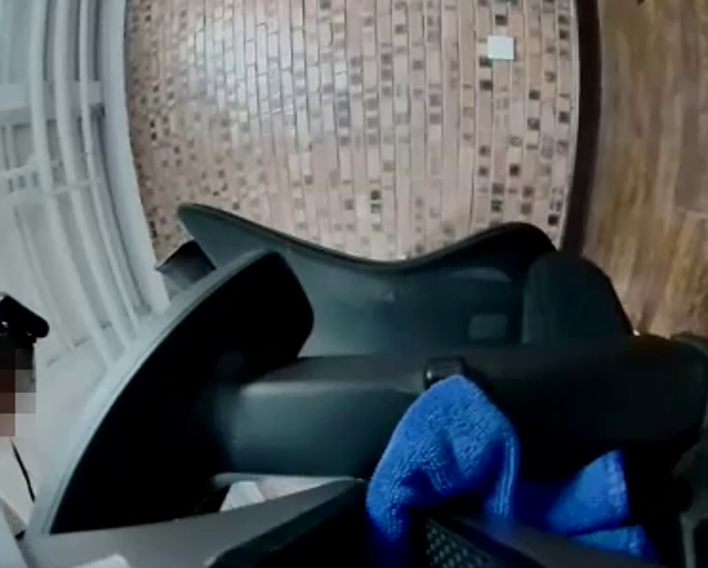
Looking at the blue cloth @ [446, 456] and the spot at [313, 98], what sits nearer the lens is the blue cloth @ [446, 456].
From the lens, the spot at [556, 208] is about 98.3 cm away.
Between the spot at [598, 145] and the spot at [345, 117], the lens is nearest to the spot at [598, 145].
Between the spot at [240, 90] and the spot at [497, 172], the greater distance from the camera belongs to the spot at [240, 90].
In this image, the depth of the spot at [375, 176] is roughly 119.7 cm.
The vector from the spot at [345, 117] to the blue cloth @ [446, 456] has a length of 131.0 cm.
